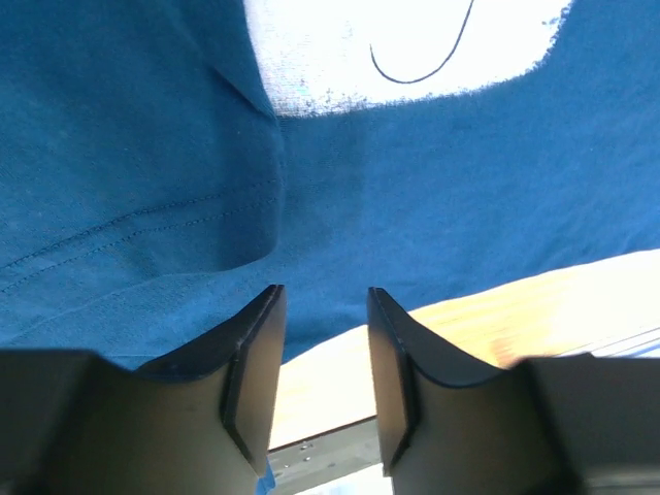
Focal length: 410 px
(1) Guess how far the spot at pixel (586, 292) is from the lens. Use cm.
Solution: approximately 29.7cm
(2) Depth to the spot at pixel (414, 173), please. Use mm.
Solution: approximately 160mm
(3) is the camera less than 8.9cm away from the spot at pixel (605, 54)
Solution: no
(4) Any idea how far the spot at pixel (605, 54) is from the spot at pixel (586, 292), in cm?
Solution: approximately 20.0cm
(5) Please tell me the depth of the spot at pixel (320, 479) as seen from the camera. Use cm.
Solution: approximately 37.5cm
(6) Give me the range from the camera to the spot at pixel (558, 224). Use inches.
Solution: approximately 8.6in
